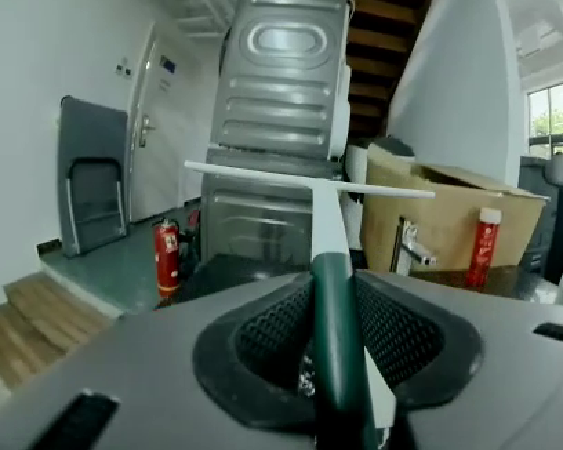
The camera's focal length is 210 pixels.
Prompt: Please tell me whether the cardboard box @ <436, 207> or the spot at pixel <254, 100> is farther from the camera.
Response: The spot at pixel <254, 100>, I'd say.

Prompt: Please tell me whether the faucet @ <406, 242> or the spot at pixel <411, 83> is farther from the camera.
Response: The spot at pixel <411, 83>, I'd say.

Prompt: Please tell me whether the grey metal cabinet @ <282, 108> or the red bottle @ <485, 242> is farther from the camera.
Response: The grey metal cabinet, I'd say.

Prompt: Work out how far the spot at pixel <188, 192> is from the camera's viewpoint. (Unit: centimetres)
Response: Maybe 292.1 centimetres.

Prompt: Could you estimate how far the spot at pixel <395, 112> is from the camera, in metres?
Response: Roughly 1.848 metres.

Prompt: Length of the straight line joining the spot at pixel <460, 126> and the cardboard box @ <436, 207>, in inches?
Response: approx 35.1 inches

